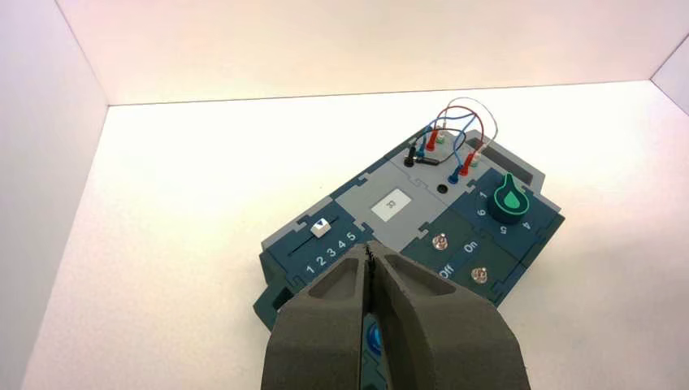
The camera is 435 millimetres above the work surface.
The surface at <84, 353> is 0 millimetres above the work surface.
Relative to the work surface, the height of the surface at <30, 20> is 184 millimetres.
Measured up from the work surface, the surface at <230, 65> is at 70 millimetres.
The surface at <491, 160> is 87 millimetres above the work surface.
